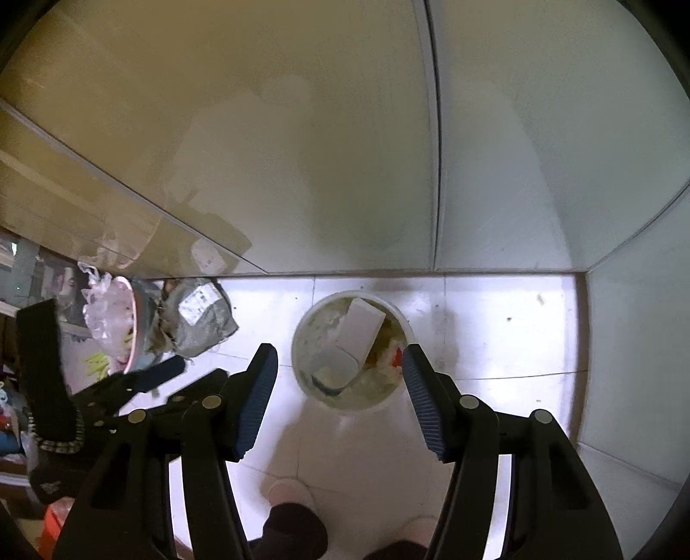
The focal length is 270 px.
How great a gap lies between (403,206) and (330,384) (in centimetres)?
26.9

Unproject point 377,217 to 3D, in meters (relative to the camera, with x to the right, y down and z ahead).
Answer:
(0.041, -0.067, 0.257)

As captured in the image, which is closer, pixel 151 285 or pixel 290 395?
pixel 290 395

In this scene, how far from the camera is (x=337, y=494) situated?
0.46 m

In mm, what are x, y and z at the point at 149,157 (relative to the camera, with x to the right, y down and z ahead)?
(-155, -106, 159)

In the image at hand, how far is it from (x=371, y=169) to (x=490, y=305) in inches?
16.32

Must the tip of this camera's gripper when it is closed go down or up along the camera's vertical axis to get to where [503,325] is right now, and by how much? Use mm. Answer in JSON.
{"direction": "down", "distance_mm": 45}

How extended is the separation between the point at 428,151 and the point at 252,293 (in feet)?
1.82

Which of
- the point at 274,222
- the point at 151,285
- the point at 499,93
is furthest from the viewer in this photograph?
the point at 151,285

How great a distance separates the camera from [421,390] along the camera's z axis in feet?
0.30

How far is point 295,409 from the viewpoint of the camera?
0.54 metres

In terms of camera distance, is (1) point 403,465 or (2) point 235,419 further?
(1) point 403,465

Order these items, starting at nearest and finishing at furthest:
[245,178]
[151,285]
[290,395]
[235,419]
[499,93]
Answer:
1. [235,419]
2. [499,93]
3. [245,178]
4. [290,395]
5. [151,285]

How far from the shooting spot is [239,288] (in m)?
0.64

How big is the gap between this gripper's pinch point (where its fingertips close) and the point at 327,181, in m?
0.14

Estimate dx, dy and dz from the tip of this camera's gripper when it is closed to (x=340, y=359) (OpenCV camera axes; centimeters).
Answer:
(0.4, 7.5, 25.4)

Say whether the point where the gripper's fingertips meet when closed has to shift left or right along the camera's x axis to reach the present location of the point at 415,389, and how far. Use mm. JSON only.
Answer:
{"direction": "right", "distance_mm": 31}

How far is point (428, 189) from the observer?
19.8 cm

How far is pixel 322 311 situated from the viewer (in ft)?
1.29

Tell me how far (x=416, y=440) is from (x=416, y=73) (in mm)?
561

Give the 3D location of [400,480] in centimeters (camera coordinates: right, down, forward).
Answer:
(13.3, 41.1, 43.5)

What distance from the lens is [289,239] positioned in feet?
1.09

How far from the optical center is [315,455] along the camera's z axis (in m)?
0.50

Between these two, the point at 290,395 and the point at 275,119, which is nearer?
the point at 275,119

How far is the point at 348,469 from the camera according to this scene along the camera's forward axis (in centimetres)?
47.2

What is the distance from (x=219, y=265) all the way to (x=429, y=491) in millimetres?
641

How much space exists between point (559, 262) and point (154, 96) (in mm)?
501
